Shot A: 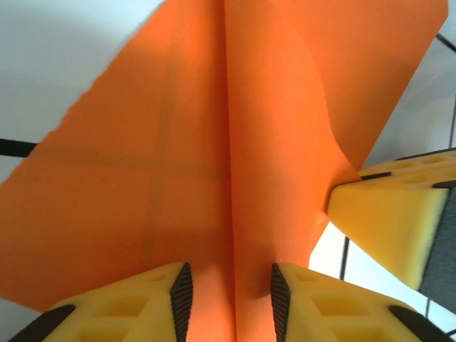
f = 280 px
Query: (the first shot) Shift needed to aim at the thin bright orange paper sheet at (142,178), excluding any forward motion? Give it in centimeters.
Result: left by 2.7cm, then up by 3.3cm
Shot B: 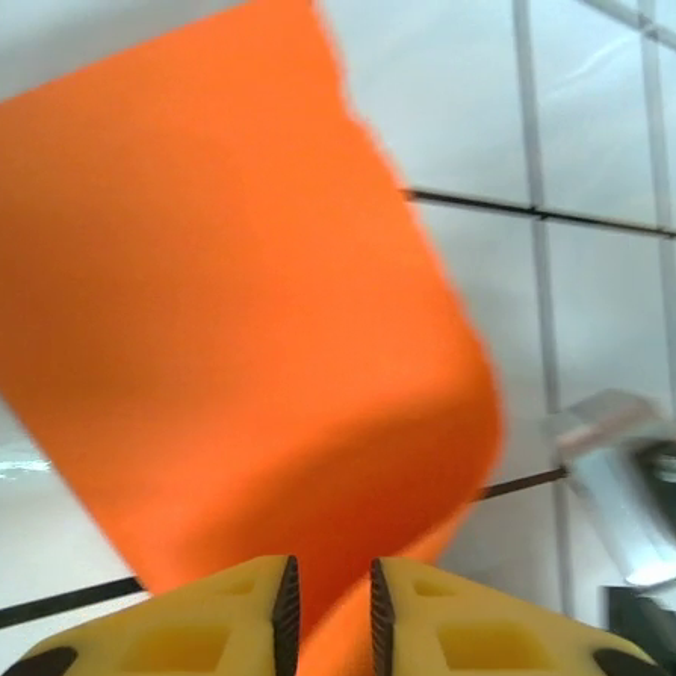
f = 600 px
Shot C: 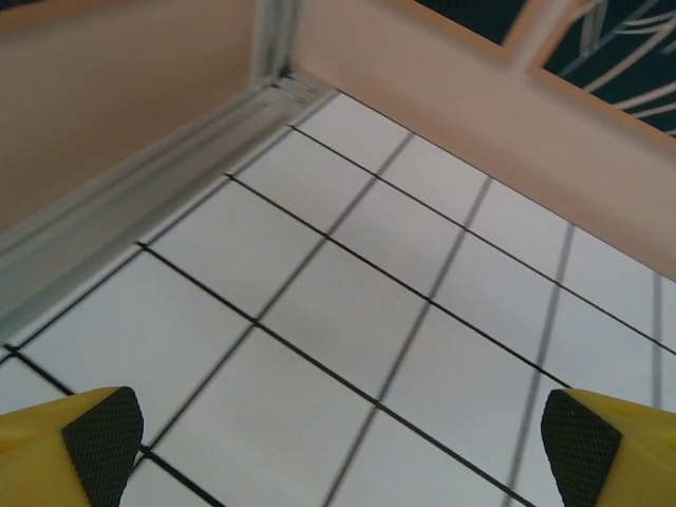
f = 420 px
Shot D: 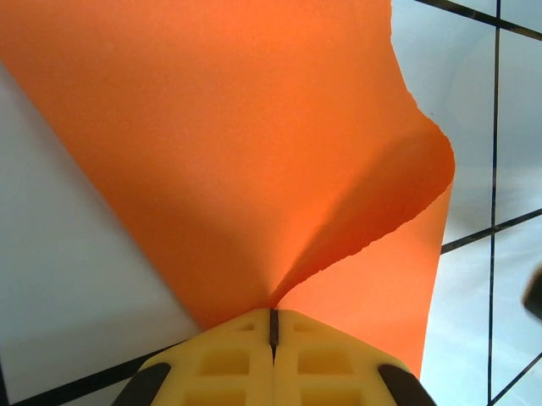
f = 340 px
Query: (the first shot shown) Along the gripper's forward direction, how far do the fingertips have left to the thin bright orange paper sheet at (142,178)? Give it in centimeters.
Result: 0.7cm
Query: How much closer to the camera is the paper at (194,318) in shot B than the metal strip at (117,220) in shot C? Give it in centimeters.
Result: 16.7cm
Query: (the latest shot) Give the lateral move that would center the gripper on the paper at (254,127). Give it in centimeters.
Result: left by 0.5cm
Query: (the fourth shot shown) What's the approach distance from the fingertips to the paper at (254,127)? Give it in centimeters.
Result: 1.8cm
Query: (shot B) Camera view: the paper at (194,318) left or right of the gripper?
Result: left
